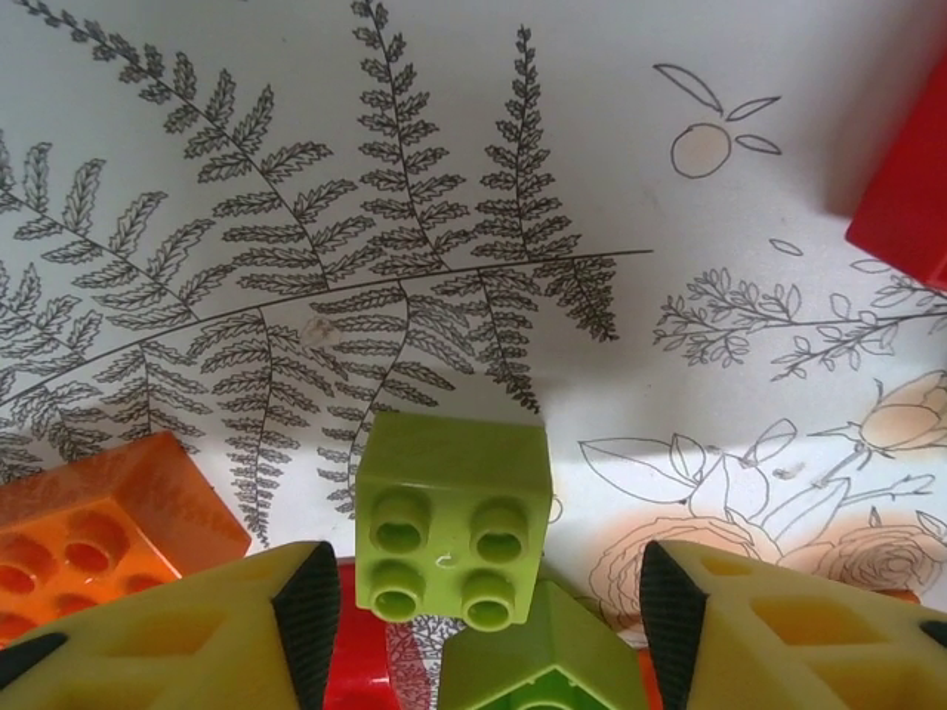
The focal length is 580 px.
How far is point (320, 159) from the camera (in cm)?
8.7
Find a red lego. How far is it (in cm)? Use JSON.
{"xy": [898, 225], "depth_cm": 7.3}
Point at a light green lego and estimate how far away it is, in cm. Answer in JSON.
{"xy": [564, 661], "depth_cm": 10.6}
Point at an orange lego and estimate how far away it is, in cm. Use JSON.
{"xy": [99, 528], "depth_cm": 9.8}
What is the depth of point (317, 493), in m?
0.12
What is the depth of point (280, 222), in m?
0.09
